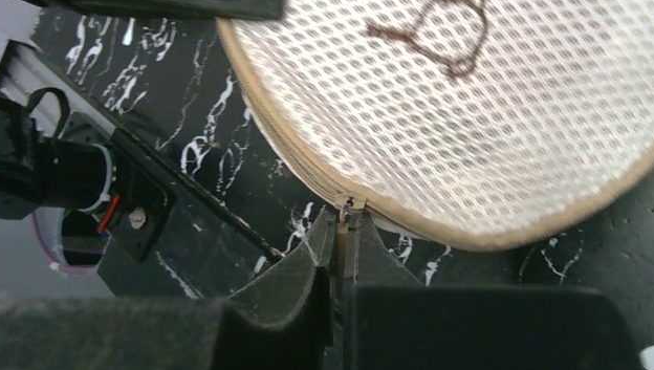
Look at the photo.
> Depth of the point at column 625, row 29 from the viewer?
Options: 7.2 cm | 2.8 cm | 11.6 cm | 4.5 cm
11.6 cm
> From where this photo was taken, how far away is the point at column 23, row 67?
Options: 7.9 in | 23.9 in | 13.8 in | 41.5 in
23.9 in
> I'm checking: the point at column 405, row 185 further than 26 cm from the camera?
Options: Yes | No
No
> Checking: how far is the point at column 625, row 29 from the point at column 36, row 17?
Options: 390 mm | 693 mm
693 mm
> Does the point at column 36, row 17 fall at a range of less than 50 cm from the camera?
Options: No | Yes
No
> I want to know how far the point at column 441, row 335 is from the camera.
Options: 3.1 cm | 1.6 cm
3.1 cm
